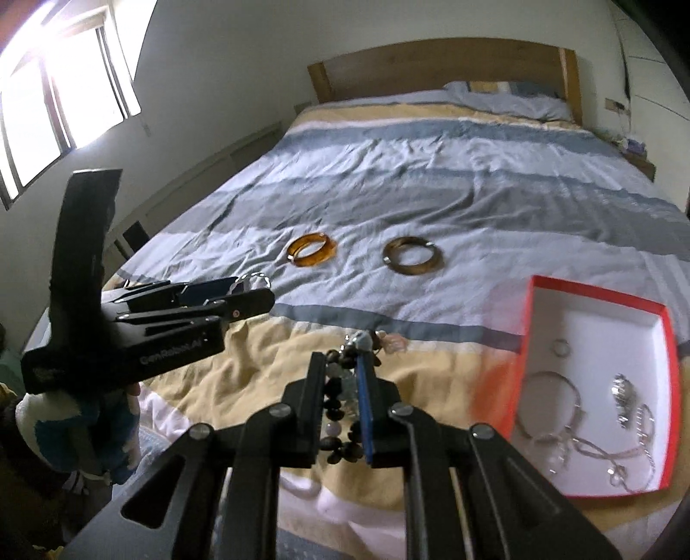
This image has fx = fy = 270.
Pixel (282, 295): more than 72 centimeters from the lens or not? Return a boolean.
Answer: false
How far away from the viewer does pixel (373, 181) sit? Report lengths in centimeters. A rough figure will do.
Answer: 56
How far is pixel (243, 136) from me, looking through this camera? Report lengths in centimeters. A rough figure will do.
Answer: 162
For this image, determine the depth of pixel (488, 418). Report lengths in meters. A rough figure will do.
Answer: 0.17
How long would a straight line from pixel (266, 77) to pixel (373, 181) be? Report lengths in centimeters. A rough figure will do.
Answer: 194
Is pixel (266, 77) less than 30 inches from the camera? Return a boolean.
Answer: false
